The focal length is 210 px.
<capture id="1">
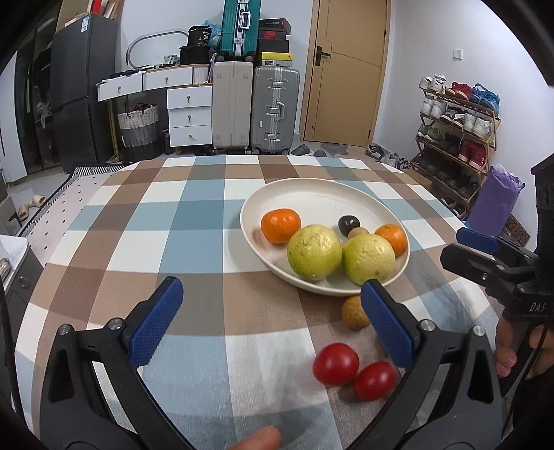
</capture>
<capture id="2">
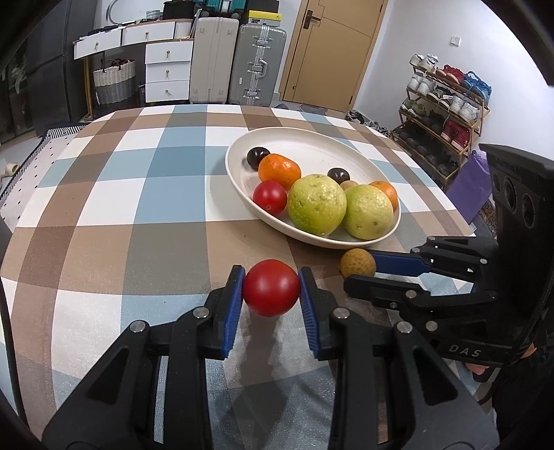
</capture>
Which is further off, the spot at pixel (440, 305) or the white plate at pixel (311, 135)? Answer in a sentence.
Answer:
For the spot at pixel (440, 305) versus the white plate at pixel (311, 135), the deeper object is the white plate at pixel (311, 135).
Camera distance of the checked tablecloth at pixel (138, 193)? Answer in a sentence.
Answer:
The picture puts the checked tablecloth at pixel (138, 193) at a depth of 17.8 cm.
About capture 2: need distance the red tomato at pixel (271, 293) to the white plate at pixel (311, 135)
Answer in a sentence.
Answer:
The red tomato at pixel (271, 293) and the white plate at pixel (311, 135) are 24.3 cm apart.
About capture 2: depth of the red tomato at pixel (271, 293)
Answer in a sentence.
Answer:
The distance from the camera to the red tomato at pixel (271, 293) comes out to 10.2 cm.
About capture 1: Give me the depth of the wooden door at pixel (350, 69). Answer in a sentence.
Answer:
Measured from the camera, the wooden door at pixel (350, 69) is 169.5 cm away.
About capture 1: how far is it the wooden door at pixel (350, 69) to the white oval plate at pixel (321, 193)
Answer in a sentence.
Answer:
In the real scene, the wooden door at pixel (350, 69) and the white oval plate at pixel (321, 193) are separated by 216.0 cm, point to point.
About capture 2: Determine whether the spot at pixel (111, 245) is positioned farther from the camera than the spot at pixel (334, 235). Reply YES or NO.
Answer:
NO
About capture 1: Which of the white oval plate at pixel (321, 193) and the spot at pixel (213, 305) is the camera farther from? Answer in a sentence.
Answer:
Comparing the spot at pixel (213, 305) and the white oval plate at pixel (321, 193), the more distant object is the white oval plate at pixel (321, 193).
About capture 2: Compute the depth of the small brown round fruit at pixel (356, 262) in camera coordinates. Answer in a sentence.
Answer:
From the lens, the small brown round fruit at pixel (356, 262) is about 14.3 cm away.
